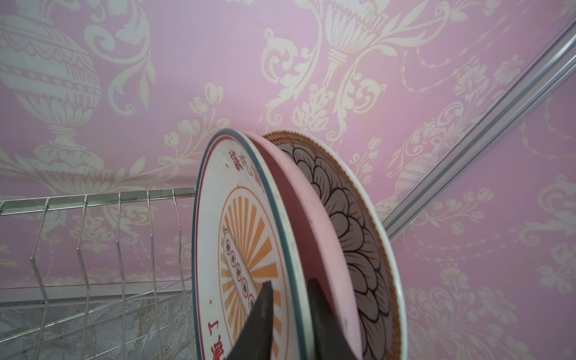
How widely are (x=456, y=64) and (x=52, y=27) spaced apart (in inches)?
18.24

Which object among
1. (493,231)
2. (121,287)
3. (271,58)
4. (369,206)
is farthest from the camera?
(121,287)

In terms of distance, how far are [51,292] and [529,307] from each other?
2.650 feet

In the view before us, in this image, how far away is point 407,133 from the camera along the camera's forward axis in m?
0.351

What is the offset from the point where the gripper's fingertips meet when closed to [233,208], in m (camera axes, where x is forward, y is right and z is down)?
(0.076, -0.046, -0.025)

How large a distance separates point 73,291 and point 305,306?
0.548m

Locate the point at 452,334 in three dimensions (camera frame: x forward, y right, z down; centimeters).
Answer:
(38.7, 31.2, 28.6)

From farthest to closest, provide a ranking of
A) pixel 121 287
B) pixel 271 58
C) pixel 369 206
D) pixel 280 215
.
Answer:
pixel 121 287
pixel 271 58
pixel 369 206
pixel 280 215

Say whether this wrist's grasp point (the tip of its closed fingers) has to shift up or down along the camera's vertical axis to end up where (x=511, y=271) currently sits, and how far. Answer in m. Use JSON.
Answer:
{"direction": "down", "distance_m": 0.096}

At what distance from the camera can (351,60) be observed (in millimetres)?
254

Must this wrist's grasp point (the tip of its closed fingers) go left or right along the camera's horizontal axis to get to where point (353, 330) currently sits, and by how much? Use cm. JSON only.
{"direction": "right", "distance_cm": 2.6}

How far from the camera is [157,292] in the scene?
42.8 cm

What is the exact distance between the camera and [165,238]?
377 mm

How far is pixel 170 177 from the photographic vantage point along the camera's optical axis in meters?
0.302

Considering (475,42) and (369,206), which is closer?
(369,206)

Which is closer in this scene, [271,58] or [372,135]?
[271,58]

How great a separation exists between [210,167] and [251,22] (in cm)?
14.7

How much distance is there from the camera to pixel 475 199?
383 millimetres

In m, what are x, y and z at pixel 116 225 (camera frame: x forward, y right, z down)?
(0.333, -0.285, 0.077)

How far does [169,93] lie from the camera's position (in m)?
0.233

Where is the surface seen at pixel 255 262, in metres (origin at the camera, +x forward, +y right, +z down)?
(0.147, -0.025, 0.059)

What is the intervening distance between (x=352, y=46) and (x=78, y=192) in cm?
41.0

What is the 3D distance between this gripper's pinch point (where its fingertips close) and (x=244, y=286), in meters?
0.083

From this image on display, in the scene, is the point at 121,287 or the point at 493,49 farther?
the point at 121,287

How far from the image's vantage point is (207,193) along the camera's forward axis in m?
0.200

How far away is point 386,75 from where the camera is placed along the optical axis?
0.277 meters

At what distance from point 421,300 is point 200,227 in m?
0.493
